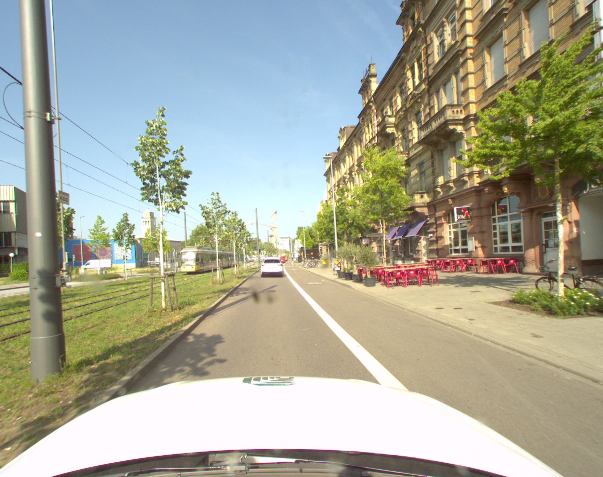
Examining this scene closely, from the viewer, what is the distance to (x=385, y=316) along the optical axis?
8116 mm

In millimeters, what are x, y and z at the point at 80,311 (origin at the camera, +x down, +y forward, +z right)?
(2382, 9506, -7326)

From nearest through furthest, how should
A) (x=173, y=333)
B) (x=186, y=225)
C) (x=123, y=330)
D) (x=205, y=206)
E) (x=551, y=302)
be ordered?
(x=173, y=333), (x=123, y=330), (x=551, y=302), (x=205, y=206), (x=186, y=225)

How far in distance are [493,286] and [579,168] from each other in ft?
15.3

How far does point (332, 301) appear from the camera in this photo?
10.9m

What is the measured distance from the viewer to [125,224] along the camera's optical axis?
2728 centimetres

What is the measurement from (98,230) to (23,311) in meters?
30.7

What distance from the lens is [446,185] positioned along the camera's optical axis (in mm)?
21330

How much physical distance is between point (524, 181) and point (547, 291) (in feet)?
27.6

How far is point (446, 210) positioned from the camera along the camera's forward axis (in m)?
21.5

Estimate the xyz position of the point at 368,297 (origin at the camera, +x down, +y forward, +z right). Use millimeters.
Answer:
(2136, 11766, 2349)

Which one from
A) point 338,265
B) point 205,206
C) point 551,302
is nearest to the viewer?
point 551,302

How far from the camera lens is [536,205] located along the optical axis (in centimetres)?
1467

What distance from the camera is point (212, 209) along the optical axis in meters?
18.2

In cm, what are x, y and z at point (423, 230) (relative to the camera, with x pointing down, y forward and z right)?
(-53, 2512, 901)

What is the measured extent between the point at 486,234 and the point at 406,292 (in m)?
8.90

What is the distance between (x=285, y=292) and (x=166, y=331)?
807 centimetres

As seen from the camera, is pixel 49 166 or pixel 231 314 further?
pixel 231 314

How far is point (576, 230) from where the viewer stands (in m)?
13.5

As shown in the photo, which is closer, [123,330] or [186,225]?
[123,330]

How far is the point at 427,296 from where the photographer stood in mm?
10907

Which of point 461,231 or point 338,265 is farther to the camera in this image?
point 338,265

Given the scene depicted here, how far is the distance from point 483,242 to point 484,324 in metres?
13.1
